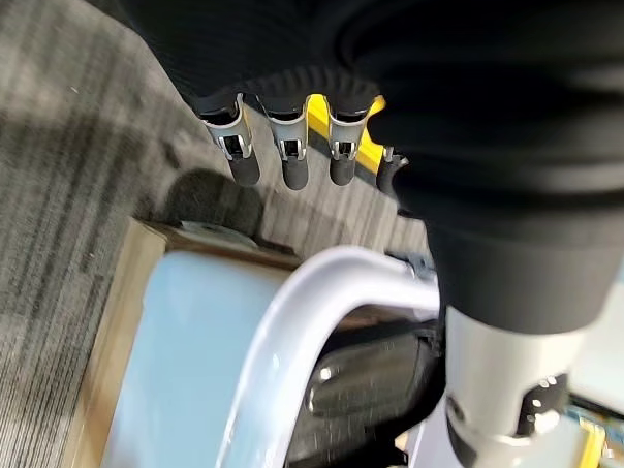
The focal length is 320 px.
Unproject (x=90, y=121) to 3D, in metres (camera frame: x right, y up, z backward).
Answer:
(-0.320, 0.162, -0.481)

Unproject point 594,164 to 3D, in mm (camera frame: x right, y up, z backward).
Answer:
(39, 10, -46)

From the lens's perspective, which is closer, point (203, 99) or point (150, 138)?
point (203, 99)

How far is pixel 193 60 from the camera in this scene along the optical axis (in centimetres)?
8.0

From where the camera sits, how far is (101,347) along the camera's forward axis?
47.3 centimetres

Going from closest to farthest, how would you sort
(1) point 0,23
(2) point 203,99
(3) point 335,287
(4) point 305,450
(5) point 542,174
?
(5) point 542,174, (2) point 203,99, (3) point 335,287, (4) point 305,450, (1) point 0,23

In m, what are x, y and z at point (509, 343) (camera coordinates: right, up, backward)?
(0.039, -0.022, -0.063)

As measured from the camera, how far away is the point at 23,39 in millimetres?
424

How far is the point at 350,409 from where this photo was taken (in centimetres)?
28.9

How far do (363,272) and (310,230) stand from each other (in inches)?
25.59

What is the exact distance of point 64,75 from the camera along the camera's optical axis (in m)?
0.46

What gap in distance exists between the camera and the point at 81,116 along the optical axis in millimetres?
474

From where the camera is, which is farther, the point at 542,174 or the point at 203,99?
the point at 203,99

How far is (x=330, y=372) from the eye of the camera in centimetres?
26.7

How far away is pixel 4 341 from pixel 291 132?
1.795ft

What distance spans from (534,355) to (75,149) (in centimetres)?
58.0

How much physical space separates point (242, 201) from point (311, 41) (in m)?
0.62

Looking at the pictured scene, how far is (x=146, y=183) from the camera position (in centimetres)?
54.0

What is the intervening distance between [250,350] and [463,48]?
0.14 meters

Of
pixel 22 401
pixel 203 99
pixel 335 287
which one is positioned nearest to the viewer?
pixel 203 99

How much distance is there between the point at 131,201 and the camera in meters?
0.53

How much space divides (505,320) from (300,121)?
5.05 inches

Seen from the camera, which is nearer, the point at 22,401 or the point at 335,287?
the point at 335,287
